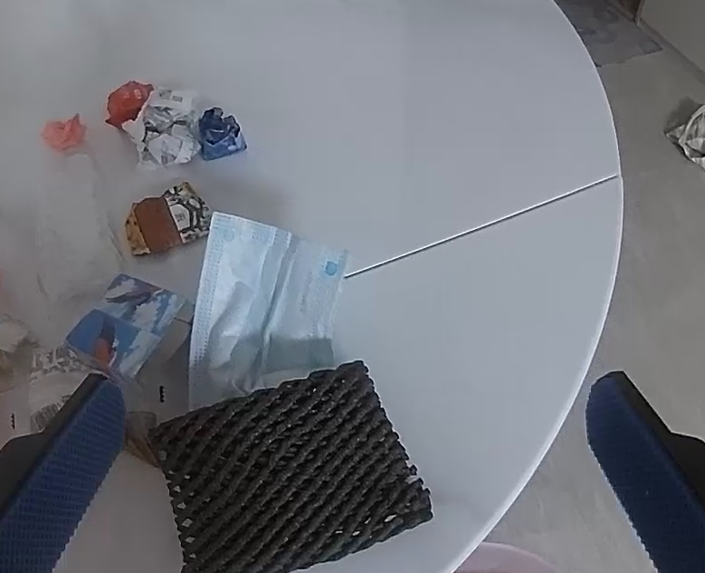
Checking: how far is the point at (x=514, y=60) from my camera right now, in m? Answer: 0.489 m
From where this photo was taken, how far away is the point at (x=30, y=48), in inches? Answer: 21.6 in
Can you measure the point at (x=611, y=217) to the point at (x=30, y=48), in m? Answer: 0.653 m
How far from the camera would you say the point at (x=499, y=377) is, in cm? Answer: 32.7 cm
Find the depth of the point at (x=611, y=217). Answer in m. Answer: 0.385 m
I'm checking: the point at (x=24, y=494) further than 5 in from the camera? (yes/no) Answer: No
